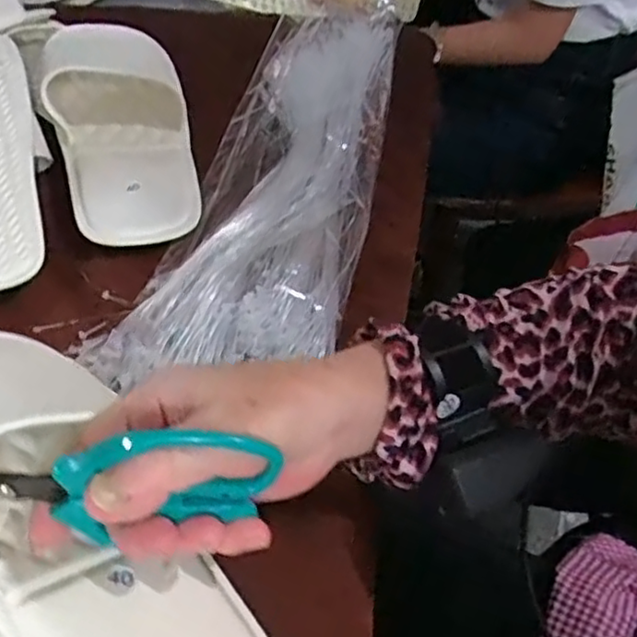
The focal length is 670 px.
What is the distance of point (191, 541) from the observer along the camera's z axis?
0.276m

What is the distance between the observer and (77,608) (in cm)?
26.6

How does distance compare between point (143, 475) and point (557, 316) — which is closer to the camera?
point (143, 475)

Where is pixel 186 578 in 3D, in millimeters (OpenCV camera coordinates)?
(-57, 113, 295)

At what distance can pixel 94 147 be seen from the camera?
520 millimetres

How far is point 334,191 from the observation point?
0.503 metres

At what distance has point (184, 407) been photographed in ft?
0.906

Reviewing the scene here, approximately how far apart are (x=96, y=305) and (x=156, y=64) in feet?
0.889

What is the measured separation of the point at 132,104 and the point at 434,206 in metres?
0.630

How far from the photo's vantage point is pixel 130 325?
1.323 feet

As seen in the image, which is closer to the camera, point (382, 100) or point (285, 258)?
point (285, 258)

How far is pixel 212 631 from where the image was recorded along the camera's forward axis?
11.09 inches

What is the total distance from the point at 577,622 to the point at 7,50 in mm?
612

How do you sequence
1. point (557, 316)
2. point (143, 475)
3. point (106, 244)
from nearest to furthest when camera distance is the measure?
point (143, 475) → point (557, 316) → point (106, 244)

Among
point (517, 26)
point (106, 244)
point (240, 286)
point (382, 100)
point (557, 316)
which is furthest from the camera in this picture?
point (517, 26)

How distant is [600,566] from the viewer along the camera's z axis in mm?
525

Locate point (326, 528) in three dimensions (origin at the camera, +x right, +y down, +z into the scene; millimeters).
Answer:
(4, 101, 327)

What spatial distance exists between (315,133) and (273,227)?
127 mm

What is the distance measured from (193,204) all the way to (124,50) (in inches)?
8.38

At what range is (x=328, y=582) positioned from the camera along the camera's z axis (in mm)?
312

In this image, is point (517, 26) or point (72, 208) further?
point (517, 26)

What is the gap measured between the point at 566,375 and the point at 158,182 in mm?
326

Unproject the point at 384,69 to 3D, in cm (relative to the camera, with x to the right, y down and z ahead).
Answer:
(6.0, -22.7, 60.8)
